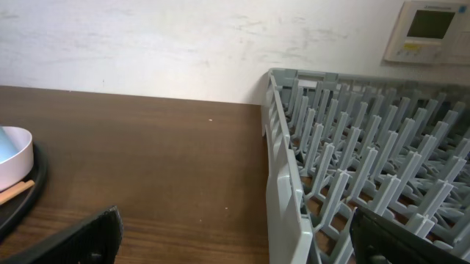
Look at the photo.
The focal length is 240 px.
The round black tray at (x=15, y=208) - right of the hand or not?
No.

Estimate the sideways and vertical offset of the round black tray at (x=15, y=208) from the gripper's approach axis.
It's 26.5 cm left and 13.4 cm down.

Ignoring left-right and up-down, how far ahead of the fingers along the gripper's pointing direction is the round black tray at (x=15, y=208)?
Around 14.8 cm forward.

